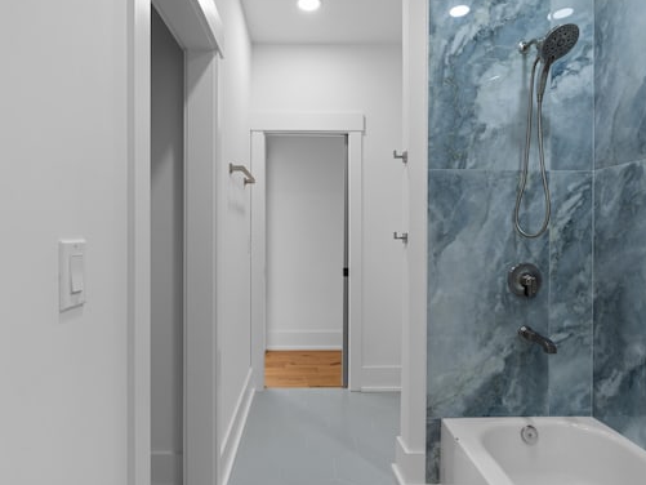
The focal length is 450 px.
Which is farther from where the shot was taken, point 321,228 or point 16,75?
point 321,228

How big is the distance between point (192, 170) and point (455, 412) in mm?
1577

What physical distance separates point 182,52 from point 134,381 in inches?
61.2

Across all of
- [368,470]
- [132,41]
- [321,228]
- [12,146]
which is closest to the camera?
[12,146]

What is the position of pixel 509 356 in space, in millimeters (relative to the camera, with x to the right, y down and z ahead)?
(845, 516, 2070)

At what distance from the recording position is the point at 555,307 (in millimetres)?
2060

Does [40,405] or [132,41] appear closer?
[40,405]

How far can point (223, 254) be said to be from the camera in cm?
214

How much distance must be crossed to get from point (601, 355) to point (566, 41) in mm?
1316

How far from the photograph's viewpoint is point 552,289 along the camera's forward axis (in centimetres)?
206

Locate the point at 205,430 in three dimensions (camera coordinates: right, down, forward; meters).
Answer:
(-0.49, 0.79, 1.88)

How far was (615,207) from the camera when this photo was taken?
189 centimetres

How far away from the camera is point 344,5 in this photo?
9.54 feet

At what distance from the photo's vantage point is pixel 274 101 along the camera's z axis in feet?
11.2

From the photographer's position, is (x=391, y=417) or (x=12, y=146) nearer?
(x=12, y=146)

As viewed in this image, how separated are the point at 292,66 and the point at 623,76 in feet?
7.39

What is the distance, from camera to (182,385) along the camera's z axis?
199 centimetres

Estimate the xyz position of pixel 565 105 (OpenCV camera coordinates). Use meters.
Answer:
(1.08, -0.61, 2.03)

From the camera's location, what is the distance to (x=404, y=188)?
220cm

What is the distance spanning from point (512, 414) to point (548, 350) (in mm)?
413

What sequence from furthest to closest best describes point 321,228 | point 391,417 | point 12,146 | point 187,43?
point 321,228 > point 391,417 > point 187,43 > point 12,146

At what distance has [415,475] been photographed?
2066 mm

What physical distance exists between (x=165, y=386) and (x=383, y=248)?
1.97 meters
